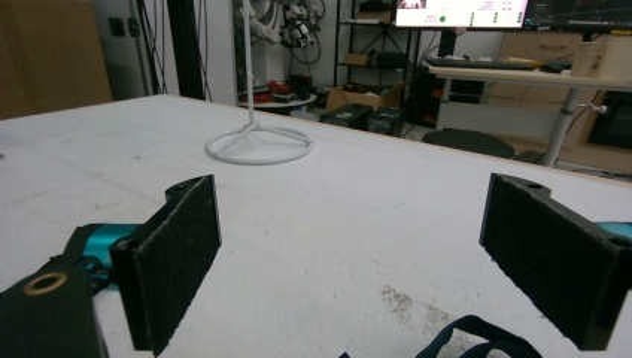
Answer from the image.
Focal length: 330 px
For this image, determine the depth of pixel (276, 136). Reply in plain English. -> 46.2 cm from the camera.
400 cm: is pixel (593, 134) farther than that from the camera? Yes or no? -> No
How far back from the lens is pixel (133, 145)? Reply in plain English. -> It's about 41.6 cm away.
Is pixel (263, 49) in excess of 600 cm from the lens? Yes or no? -> No
